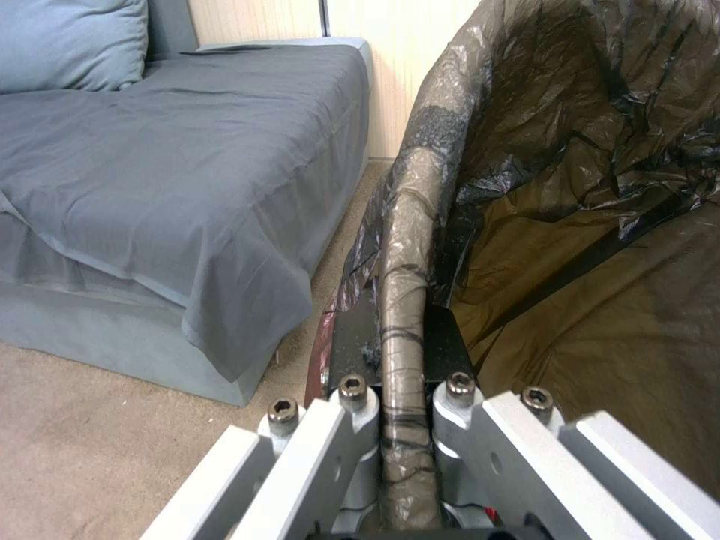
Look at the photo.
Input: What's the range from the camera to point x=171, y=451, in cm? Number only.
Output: 58.5
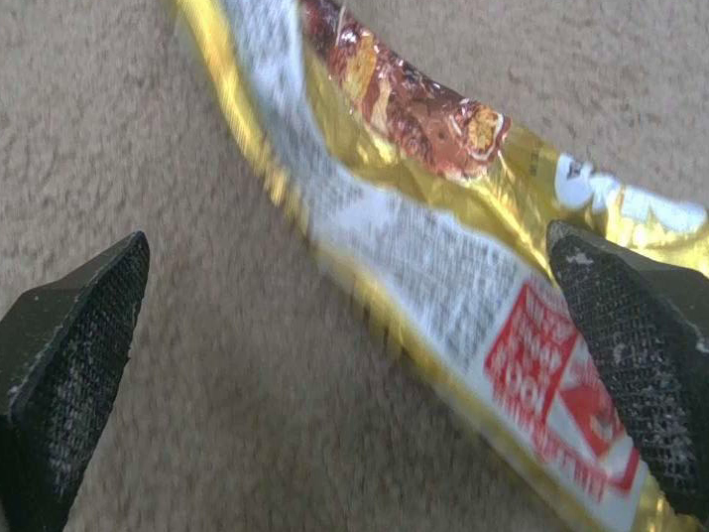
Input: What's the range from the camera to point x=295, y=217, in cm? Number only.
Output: 14.6
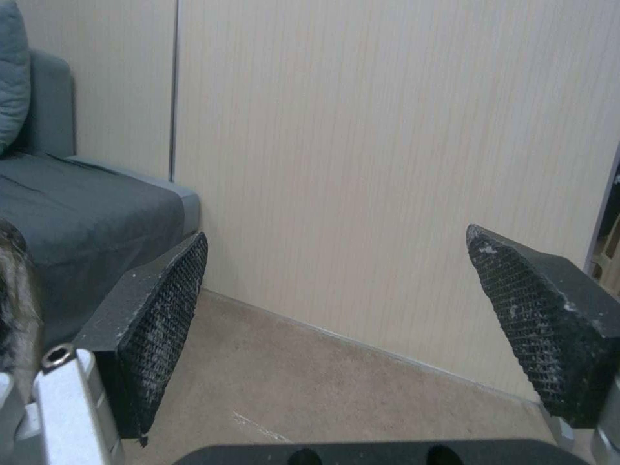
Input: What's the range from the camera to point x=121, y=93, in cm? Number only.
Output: 114.5
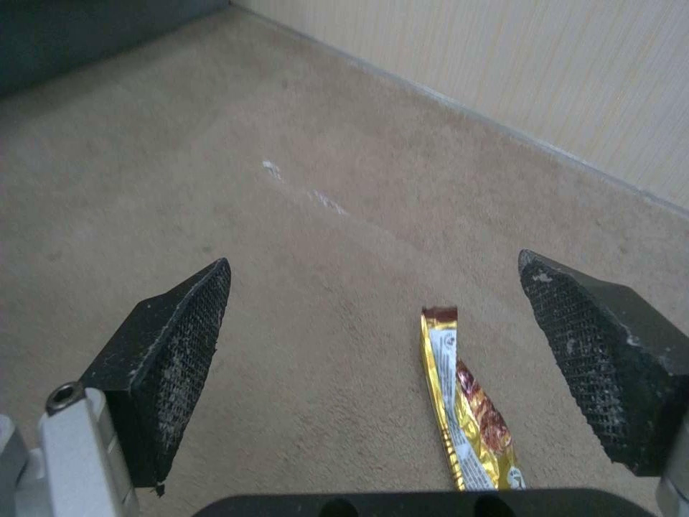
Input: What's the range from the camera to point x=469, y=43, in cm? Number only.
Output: 72.2
